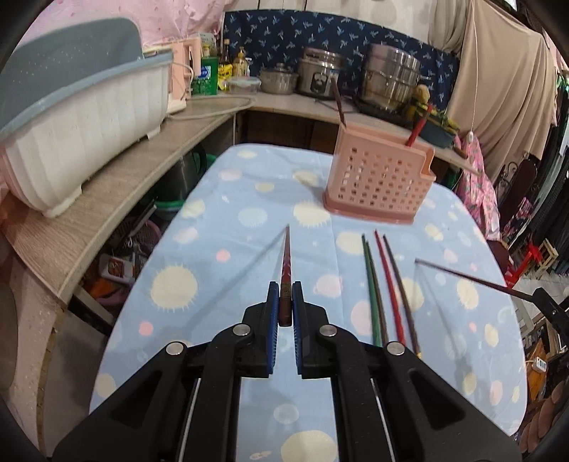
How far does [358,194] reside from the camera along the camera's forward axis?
34.2 cm

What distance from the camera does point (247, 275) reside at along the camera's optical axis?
267 millimetres

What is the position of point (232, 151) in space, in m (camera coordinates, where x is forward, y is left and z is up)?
(0.501, 0.128, 0.193)

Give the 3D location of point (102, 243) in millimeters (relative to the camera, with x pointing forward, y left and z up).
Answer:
(204, 230, -17)

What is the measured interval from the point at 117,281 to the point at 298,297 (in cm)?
56.4

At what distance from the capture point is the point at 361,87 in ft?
2.751

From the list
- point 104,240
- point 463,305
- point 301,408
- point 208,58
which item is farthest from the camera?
point 208,58

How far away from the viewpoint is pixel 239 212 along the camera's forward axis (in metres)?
0.344

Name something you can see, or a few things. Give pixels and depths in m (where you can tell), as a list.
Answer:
- pink perforated utensil basket [379, 183]: 0.324 m
- wooden counter [107, 192]: 0.250 m
- dark red chopstick [285, 263]

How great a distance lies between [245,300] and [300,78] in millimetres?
1049

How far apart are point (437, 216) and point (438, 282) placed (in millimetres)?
198

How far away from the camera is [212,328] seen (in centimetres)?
21.3

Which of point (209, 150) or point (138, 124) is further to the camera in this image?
point (209, 150)

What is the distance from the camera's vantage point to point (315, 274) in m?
0.280

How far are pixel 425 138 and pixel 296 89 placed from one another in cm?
66.5

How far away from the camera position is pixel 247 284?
25.8cm

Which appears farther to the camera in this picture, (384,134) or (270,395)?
(384,134)

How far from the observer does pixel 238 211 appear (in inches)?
13.61
